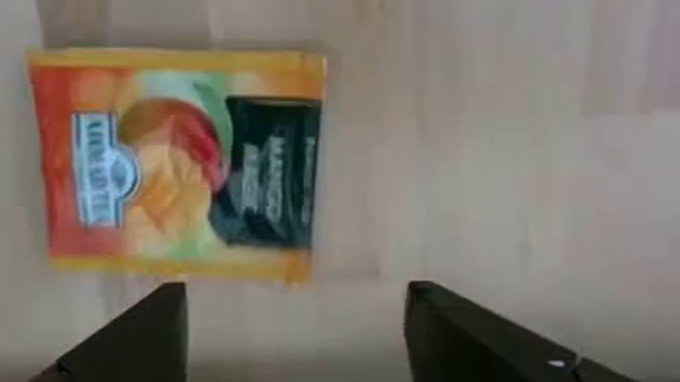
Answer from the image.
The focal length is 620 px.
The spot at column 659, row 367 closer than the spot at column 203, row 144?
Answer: No.
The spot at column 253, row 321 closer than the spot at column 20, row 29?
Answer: No.
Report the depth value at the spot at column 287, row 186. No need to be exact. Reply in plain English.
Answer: Roughly 17cm from the viewpoint.
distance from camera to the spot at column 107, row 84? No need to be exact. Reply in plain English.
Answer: Its depth is about 16cm.
